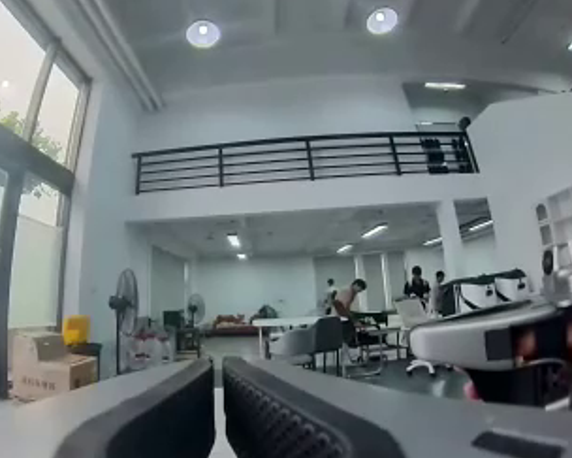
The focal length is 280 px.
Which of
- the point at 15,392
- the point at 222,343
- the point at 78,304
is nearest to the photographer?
the point at 15,392

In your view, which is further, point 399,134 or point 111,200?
point 399,134

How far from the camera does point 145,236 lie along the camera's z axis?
482.4 centimetres

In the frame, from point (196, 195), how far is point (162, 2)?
327.8cm

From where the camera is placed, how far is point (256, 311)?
597.7 cm

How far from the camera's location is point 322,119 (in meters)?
4.676

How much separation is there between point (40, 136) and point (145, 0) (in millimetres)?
2857

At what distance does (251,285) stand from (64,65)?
5390 mm

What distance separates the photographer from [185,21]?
3922 mm

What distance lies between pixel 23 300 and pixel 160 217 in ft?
7.639

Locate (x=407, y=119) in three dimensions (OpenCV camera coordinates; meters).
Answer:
(2.204, -1.871, 4.851)

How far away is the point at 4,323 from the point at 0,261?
2.028 feet

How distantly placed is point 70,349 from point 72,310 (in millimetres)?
508

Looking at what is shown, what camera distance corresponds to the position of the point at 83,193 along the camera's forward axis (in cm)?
298.2

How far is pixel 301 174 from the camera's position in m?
4.472

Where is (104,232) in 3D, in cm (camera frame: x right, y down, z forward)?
(-250.0, 7.8, 338.0)

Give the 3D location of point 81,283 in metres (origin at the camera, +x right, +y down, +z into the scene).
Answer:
(-2.413, 0.709, 2.789)

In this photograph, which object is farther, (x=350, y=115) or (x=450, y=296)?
(x=350, y=115)

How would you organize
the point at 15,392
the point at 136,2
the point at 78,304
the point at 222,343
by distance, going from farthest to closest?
the point at 222,343 > the point at 136,2 > the point at 78,304 > the point at 15,392

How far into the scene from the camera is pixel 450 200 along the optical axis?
426.1 cm

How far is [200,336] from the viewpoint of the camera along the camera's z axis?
569.3cm

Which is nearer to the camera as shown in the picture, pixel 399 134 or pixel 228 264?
pixel 399 134

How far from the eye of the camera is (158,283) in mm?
5356
